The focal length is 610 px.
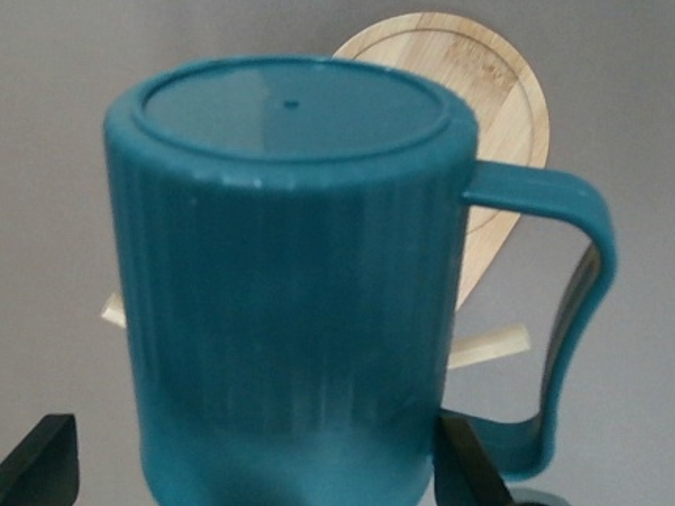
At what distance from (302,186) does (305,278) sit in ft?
0.056

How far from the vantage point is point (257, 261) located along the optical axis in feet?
0.336

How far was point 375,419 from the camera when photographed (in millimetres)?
127

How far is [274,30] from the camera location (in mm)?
342

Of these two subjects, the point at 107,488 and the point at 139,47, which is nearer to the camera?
the point at 139,47

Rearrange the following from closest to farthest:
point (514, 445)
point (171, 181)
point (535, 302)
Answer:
point (171, 181) → point (514, 445) → point (535, 302)

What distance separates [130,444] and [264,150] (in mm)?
354

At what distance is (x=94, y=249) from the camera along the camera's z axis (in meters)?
0.372

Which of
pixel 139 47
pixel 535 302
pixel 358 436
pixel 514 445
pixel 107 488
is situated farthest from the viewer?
pixel 107 488

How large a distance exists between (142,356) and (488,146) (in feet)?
0.864

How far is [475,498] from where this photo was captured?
0.122 meters

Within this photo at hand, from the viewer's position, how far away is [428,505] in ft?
1.316

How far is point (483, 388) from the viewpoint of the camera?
0.383 metres

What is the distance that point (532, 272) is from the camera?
366mm

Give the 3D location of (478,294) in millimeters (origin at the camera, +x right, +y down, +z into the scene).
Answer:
(84, 24, 369)

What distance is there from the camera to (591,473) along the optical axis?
1.284ft

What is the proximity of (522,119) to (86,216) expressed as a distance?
26.6cm

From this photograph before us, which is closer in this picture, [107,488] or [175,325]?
[175,325]

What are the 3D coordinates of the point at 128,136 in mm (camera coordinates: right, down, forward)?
(-38, -21, 106)

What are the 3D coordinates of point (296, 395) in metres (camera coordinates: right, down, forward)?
(-0.008, 0.027, 0.117)

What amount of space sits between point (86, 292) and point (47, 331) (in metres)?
0.039

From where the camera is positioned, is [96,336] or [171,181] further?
[96,336]

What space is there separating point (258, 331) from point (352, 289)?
1.9 cm
